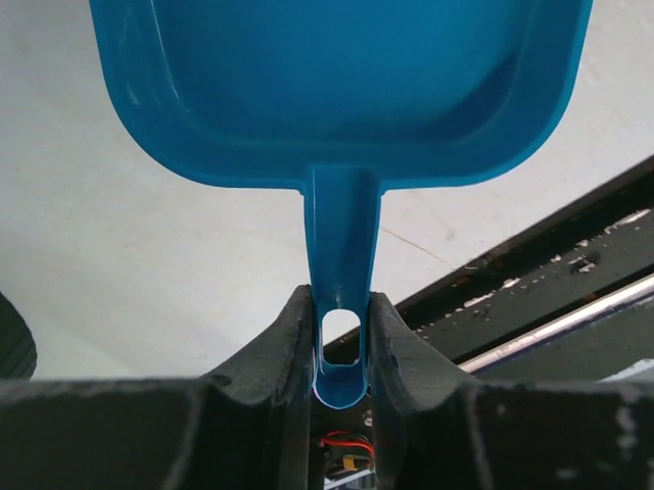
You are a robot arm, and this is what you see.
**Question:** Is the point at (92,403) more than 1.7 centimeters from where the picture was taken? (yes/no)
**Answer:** Yes.

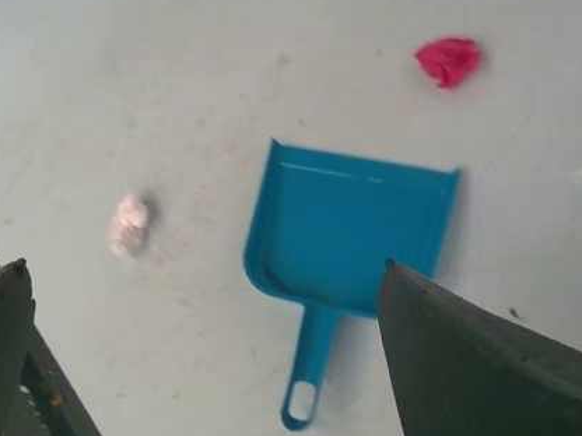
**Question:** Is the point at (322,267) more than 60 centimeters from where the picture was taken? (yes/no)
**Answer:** No.

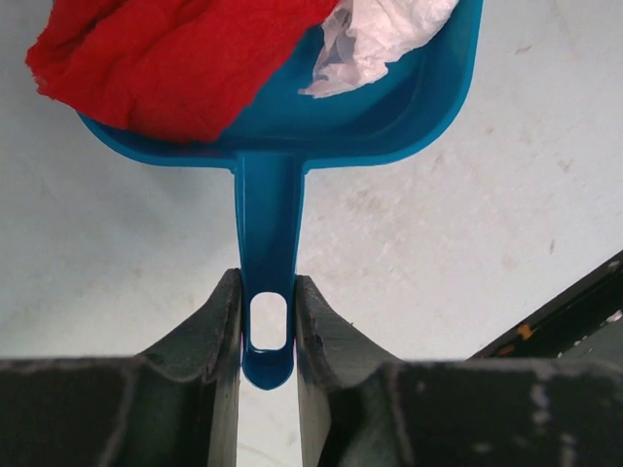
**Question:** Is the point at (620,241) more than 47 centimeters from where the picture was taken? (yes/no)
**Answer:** No.

